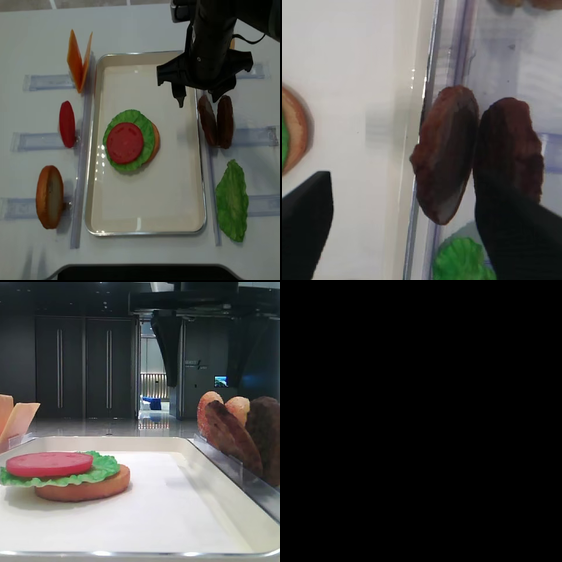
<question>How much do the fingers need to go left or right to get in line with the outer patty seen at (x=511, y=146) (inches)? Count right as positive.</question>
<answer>2.3</answer>
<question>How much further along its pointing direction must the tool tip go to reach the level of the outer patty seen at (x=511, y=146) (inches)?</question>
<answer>1.4</answer>
